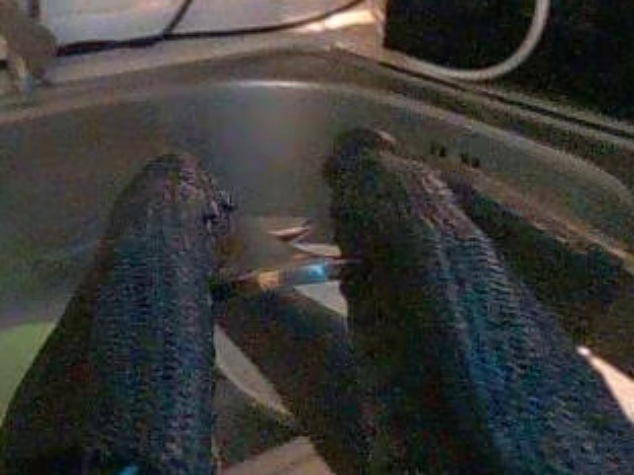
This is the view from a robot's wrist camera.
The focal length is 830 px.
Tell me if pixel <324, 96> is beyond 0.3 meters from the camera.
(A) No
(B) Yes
(B) Yes
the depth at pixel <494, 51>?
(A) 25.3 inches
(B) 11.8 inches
(A) 25.3 inches
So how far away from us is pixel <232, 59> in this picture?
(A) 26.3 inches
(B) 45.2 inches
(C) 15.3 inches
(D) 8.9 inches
(A) 26.3 inches
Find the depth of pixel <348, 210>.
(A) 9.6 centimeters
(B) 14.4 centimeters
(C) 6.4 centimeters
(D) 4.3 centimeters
(A) 9.6 centimeters
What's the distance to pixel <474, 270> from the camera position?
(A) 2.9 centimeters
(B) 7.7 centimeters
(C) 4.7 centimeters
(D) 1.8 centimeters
(B) 7.7 centimeters
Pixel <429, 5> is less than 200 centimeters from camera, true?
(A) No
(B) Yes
(B) Yes
